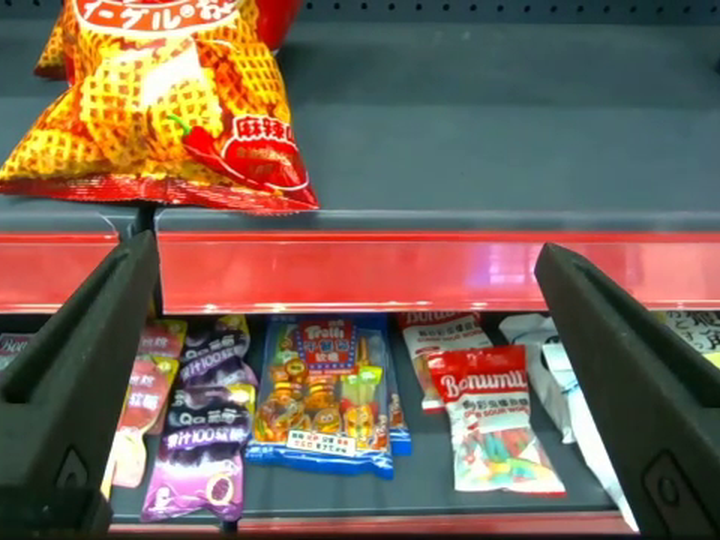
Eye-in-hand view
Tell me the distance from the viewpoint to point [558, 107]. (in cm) 35.6 cm
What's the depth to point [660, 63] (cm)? 43.0 cm
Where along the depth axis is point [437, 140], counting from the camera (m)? 0.312 m
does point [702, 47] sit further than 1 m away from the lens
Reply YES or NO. NO
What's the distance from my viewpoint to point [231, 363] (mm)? 599 mm
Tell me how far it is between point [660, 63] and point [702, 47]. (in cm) 6.3 cm
